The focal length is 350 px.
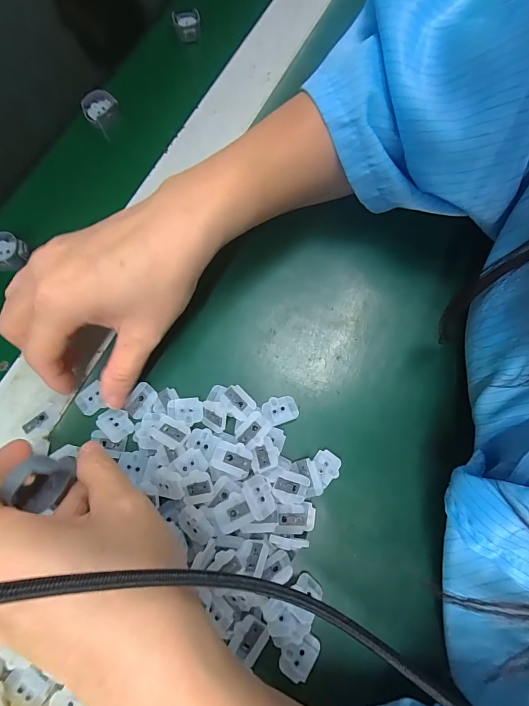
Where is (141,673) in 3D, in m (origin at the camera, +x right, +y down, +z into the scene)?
(-0.042, 0.108, 0.120)

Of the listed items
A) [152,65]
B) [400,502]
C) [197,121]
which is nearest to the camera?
[400,502]

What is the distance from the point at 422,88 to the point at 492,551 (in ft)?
0.760

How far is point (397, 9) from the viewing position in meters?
0.196

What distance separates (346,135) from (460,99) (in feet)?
0.192

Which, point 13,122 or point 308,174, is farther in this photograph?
point 13,122

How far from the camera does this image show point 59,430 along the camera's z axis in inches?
8.79

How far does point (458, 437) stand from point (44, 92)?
1557 millimetres

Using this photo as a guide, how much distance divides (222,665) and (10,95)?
5.359 feet

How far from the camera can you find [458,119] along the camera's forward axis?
0.602 ft

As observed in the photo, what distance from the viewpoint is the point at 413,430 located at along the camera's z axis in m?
0.230

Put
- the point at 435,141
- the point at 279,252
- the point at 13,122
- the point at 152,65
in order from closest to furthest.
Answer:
the point at 435,141 < the point at 279,252 < the point at 152,65 < the point at 13,122

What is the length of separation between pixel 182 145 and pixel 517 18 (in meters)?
0.224

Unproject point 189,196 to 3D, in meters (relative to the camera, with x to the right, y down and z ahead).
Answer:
(-0.039, -0.081, 0.184)

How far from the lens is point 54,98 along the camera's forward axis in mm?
1177

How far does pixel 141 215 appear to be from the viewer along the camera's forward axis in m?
0.180

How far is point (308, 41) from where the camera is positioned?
29.8cm

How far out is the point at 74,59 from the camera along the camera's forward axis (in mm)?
1062

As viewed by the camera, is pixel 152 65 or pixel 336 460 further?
pixel 152 65

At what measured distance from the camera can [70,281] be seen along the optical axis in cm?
16.7

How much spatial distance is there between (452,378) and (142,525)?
19.9 cm

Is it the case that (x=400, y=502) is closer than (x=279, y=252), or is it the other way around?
(x=400, y=502)

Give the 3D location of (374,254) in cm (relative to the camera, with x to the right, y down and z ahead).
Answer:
(8.2, -7.4, 26.3)
